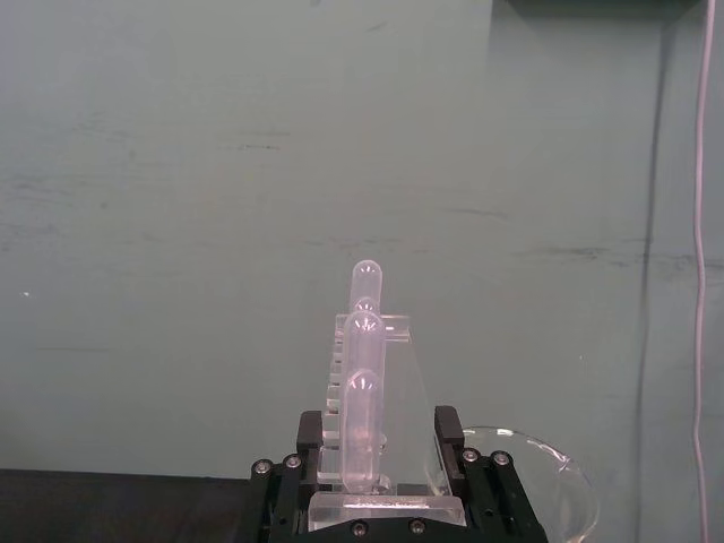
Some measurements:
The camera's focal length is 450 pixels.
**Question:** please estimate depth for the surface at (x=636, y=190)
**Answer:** 58.3 cm.

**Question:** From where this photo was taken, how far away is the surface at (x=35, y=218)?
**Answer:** 59.2 cm.

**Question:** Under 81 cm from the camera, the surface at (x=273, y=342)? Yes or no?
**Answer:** Yes.

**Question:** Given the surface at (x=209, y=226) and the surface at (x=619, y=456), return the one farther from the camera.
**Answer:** The surface at (x=619, y=456).

